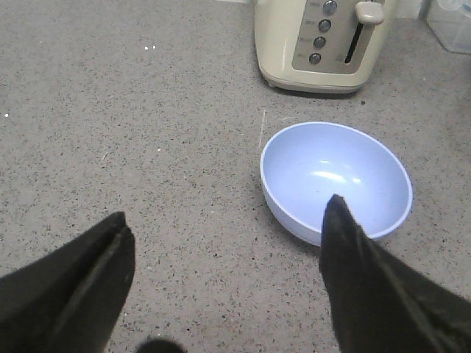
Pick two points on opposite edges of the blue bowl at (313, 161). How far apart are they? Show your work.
True size ~ 13.4 cm
Edge pixels: (262, 189), (406, 173)
Size in pixels = sqrt((406 - 262)**2 + (189 - 173)**2) = 145 px
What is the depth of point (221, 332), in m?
0.278
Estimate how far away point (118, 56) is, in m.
0.512
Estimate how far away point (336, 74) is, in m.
0.451
